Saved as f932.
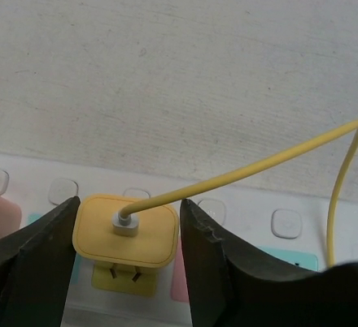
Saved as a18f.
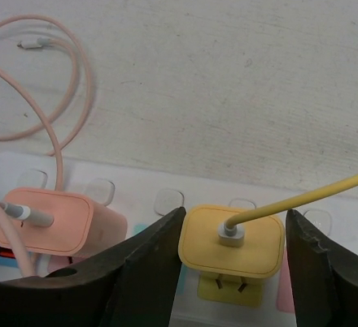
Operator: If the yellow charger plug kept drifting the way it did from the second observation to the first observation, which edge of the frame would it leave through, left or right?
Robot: Left.
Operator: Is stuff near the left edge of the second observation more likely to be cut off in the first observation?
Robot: Yes.
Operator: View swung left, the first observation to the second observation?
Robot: Yes.
